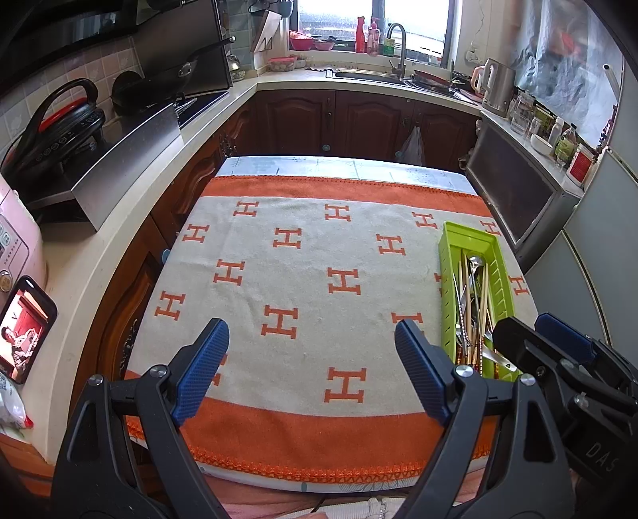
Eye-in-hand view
pixel [439, 283] depth ... 35cm
camera depth of pixel [359, 374] ... 27cm
est. distance pixel [271, 229] to pixel [359, 374] ... 28cm
real distance pixel [439, 283] to pixel [254, 175] ... 44cm
pixel [254, 175] camera depth ... 53cm
depth offset pixel [271, 229] relative to pixel [311, 353] ... 14cm
